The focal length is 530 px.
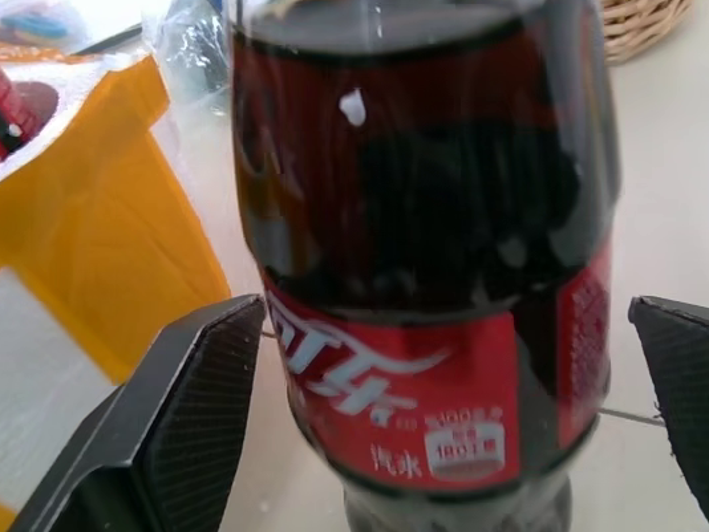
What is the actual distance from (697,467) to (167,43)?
36.5 cm

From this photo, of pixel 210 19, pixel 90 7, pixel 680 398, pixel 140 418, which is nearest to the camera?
pixel 140 418

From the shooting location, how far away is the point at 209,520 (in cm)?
7.0

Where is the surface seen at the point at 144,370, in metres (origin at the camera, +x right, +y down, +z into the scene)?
(-0.027, 0.014, 0.068)

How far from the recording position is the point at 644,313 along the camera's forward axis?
9.1 cm

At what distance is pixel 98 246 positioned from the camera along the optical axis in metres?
0.128

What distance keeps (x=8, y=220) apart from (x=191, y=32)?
0.276 meters

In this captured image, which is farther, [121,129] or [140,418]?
[121,129]

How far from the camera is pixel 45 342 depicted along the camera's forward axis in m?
0.117

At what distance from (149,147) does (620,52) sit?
265mm

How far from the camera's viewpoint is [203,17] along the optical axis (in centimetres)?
34.4

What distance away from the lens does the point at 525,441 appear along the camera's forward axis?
7.8 cm

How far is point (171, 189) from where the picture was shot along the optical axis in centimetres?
15.3

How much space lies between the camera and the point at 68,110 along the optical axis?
0.122 m

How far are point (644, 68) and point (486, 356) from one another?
11.28 inches

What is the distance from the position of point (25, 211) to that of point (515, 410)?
10.4cm

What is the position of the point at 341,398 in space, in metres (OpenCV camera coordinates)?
(-0.002, 0.019, 0.074)

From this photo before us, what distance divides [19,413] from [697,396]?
13.0 centimetres

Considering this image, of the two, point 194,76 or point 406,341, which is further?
point 194,76

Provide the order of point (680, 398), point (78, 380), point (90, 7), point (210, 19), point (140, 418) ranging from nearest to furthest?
point (140, 418)
point (680, 398)
point (78, 380)
point (210, 19)
point (90, 7)

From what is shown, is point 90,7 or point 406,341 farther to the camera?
point 90,7

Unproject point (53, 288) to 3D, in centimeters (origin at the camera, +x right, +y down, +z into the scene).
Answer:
(-6.7, 0.5, 11.8)

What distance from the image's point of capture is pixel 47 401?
0.117 metres
